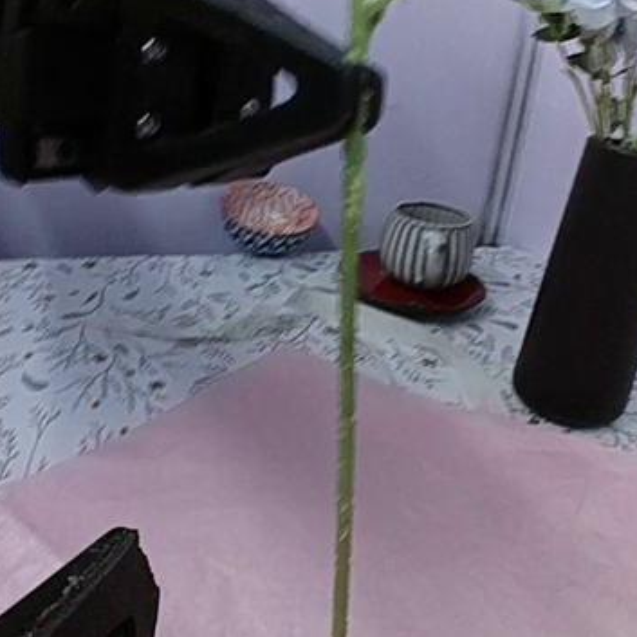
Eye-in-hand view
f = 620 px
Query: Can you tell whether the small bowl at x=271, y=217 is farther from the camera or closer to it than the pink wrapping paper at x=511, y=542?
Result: farther
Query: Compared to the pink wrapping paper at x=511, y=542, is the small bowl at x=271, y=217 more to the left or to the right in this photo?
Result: left
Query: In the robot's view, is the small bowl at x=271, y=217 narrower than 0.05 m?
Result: No
